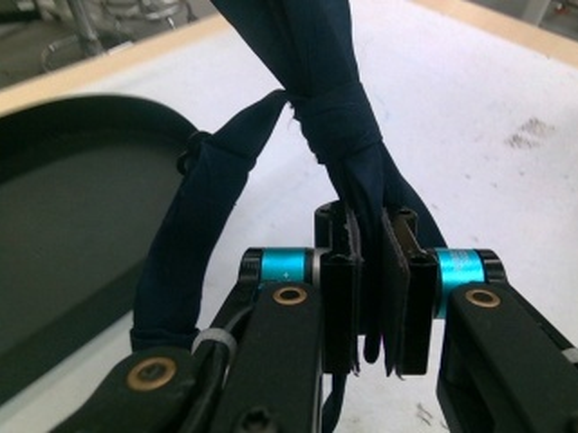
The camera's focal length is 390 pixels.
- What's the camera depth reading for point (264, 309)?
- 6.7 centimetres
- What's the camera depth reading for the knotted dark blue cloth at (338, 136)?
- 8.6 centimetres
- What's the camera depth reading for point (371, 267)?
- 9.3 centimetres
- What's the camera depth reading for point (188, 73)?
- 35.3 centimetres
- What's the camera depth reading for point (403, 206)?
- 10.1 centimetres
- What's the camera depth reading for point (38, 406)?
- 18.1 centimetres
